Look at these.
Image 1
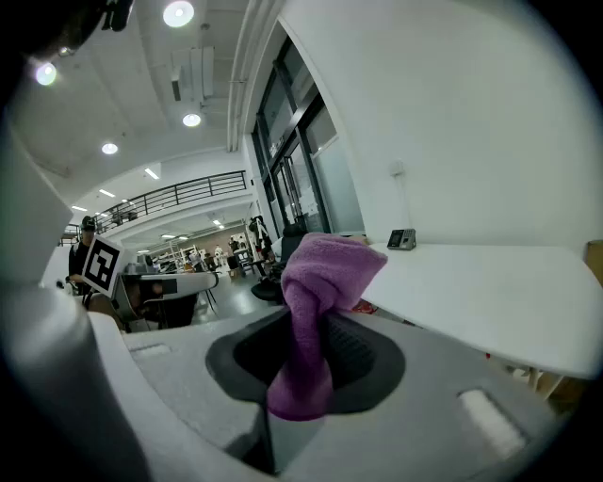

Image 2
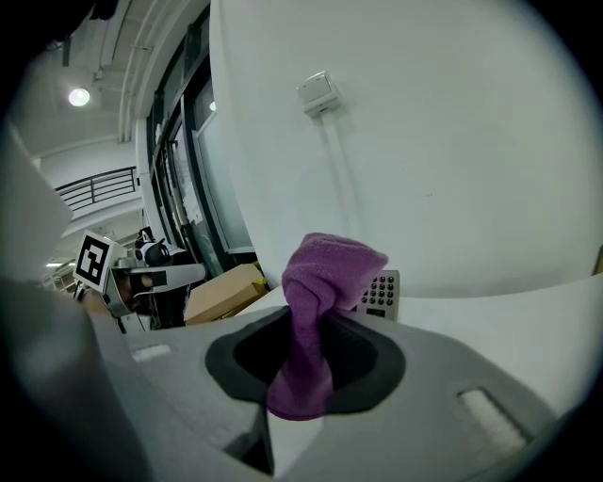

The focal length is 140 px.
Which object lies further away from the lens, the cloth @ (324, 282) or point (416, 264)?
point (416, 264)
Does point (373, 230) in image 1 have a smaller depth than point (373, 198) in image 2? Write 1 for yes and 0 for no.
0
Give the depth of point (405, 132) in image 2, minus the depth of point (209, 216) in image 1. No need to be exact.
-16 ft
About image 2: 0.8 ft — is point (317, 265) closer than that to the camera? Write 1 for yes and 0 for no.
1
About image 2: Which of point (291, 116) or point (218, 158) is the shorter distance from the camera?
point (291, 116)
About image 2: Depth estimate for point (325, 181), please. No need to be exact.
~1 ft
